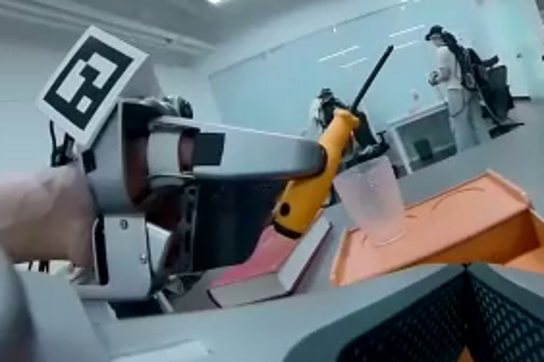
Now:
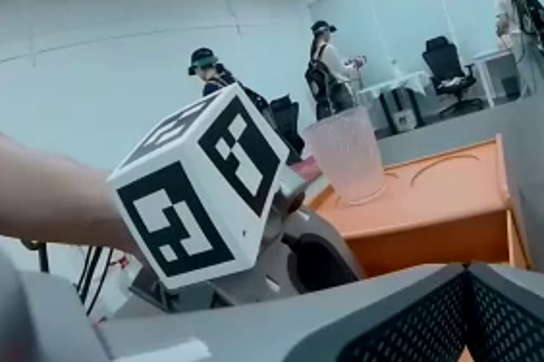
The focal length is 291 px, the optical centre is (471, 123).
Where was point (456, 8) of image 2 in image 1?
[363, 77]
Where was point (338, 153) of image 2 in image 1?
[373, 197]
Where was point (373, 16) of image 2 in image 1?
[278, 88]
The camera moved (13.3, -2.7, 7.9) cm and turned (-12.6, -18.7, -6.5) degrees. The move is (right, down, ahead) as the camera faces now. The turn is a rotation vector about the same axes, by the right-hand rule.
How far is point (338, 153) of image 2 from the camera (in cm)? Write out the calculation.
In image 1: (373, 197)
Lens distortion: too large to triangulate
Depth by eye: about 29.1 cm
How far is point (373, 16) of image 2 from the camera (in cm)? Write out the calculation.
In image 1: (278, 88)
Lens distortion: too large to triangulate
Depth by eye: about 419.5 cm
